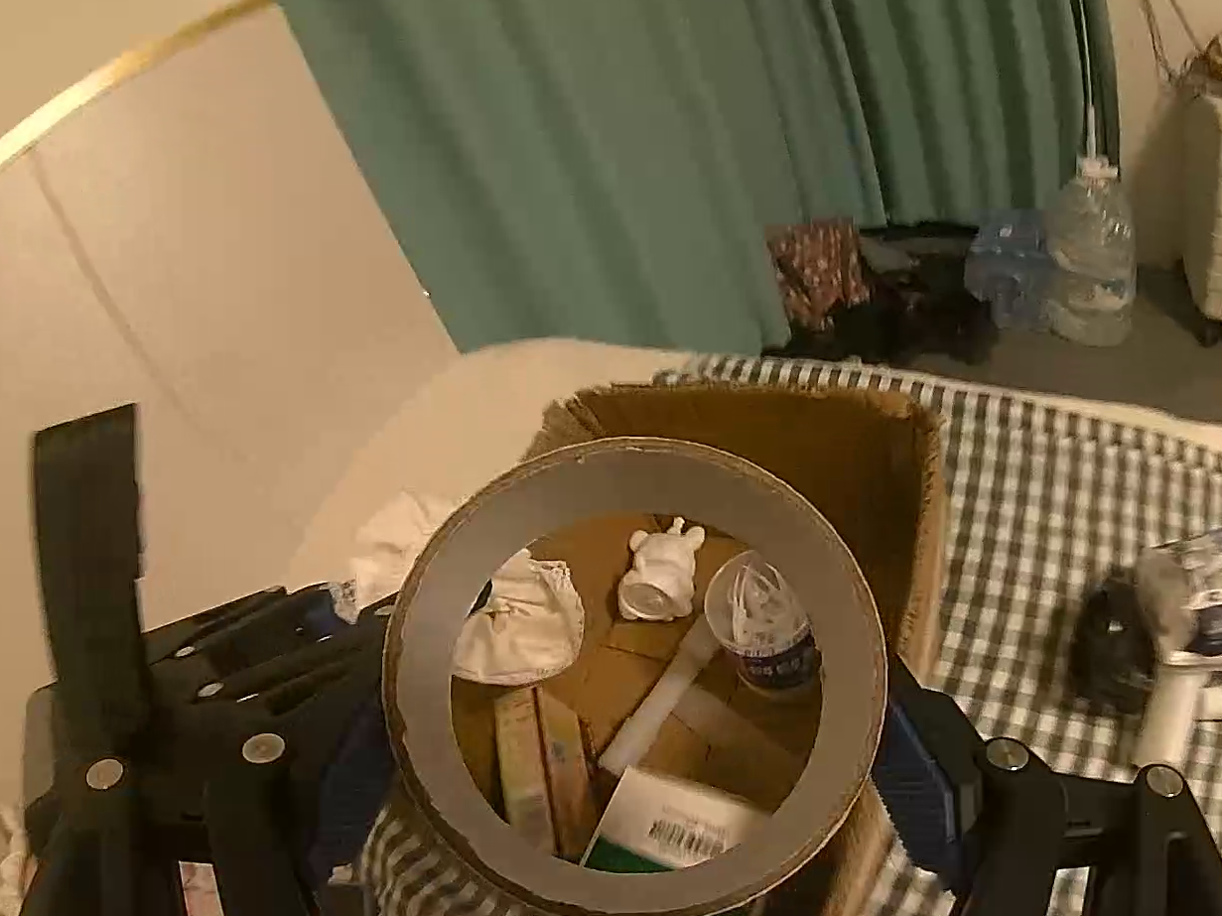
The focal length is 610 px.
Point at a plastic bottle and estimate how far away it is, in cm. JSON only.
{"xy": [762, 619], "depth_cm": 29.9}
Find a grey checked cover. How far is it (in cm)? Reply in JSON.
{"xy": [1135, 490], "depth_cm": 31.4}
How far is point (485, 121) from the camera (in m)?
0.768
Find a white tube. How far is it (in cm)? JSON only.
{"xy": [658, 704], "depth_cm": 35.6}
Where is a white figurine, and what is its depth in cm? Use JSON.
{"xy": [663, 570], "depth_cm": 38.5}
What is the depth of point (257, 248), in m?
0.522
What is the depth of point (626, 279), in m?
1.038
